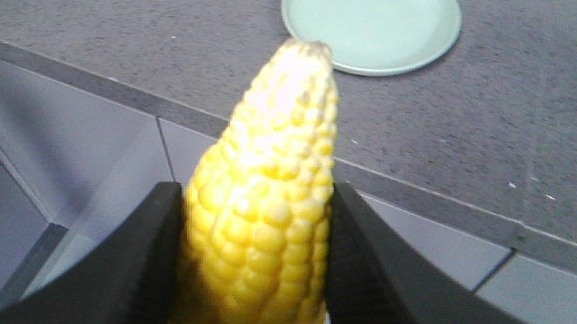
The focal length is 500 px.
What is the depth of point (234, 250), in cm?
10.1
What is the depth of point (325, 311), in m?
0.113
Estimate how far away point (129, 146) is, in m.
0.692
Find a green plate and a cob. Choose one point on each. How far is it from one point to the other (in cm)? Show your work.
Green plate: pixel (388, 17), depth ≈ 60.8 cm
Cob: pixel (251, 266), depth ≈ 10.0 cm
Offset across the image ≈ 20.7 cm
Depth offset = 60.8 − 10.0 = 50.8 cm
Distance = √(offset across the image² + depth offset²) = √(20.7² + 50.8²) = 54.9 cm
